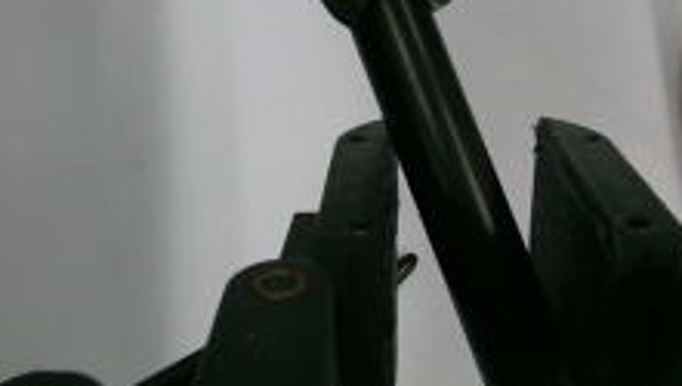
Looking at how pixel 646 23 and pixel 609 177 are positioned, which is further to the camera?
pixel 646 23

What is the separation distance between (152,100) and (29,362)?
0.071 meters

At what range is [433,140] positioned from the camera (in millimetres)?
90

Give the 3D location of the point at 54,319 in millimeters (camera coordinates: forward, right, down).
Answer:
(174, -69, 30)

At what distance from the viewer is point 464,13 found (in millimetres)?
229

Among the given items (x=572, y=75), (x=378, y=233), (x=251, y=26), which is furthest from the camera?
(x=572, y=75)

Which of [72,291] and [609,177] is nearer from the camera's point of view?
[609,177]

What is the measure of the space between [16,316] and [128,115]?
5.6 cm

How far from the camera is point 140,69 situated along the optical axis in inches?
7.35

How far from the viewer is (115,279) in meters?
0.180

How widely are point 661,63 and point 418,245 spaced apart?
0.456ft

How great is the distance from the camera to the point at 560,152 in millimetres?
88

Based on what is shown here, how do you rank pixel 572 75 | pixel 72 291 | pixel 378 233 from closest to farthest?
pixel 378 233
pixel 72 291
pixel 572 75

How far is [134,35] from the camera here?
18.7cm

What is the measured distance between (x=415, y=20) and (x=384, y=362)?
4.6 centimetres

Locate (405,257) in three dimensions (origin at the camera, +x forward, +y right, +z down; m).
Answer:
(0.210, 0.021, 0.020)

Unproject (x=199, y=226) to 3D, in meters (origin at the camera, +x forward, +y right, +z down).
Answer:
(0.189, -0.038, 0.009)

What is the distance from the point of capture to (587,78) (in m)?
0.247

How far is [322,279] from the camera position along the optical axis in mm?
71

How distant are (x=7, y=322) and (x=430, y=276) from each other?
0.379ft

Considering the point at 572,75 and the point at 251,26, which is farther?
the point at 572,75

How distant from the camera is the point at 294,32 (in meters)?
0.204

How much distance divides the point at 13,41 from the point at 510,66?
0.509 feet
